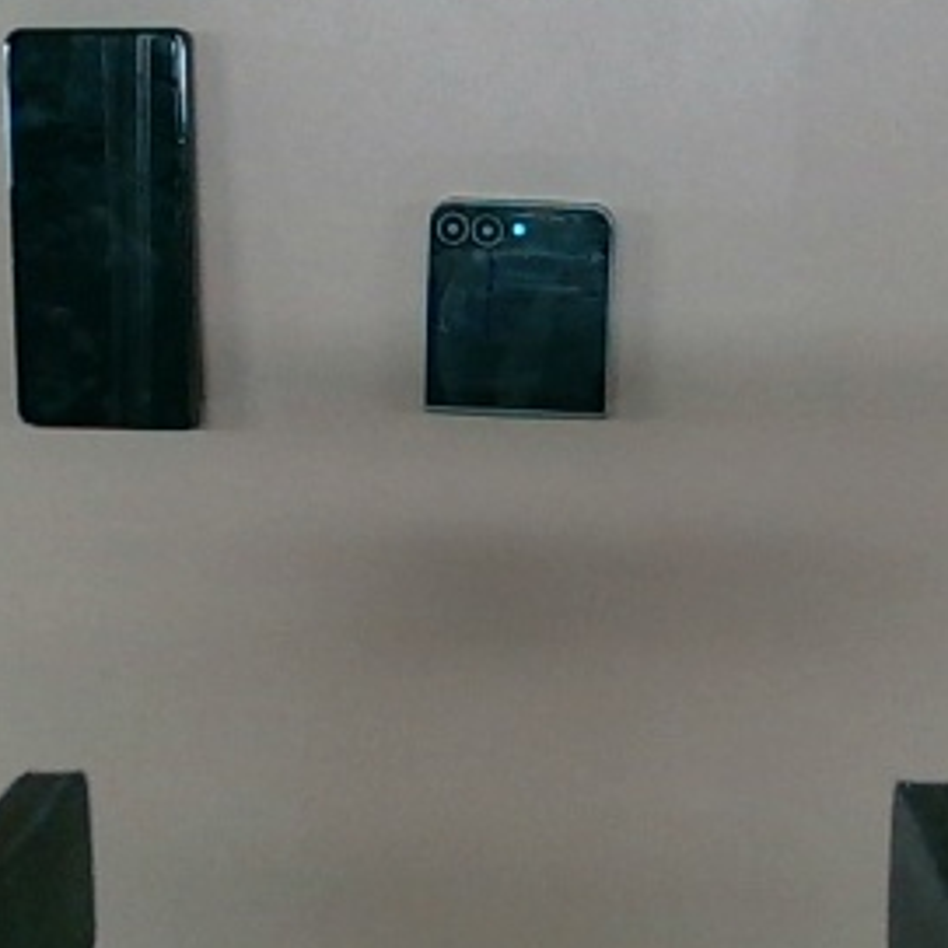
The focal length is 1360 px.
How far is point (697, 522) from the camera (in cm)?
54.4
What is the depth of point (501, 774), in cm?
56.2
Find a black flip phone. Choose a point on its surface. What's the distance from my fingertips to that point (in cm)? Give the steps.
Where the fingertips would meet: at (496, 811), depth ≈ 16.4 cm
Black flip phone: at (99, 99), depth ≈ 52.1 cm
Forward = object depth - fingertip depth = 52.1 - 16.4 = 35.7 cm
Right of the fingertips ≈ -17.5 cm
Down from the fingertips ≈ -13.9 cm
Total distance = √(forward² + right² + down²) = √(35.7² + (-17.5)² + (-13.9)²) = 42.1 cm
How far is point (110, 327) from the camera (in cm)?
53.3
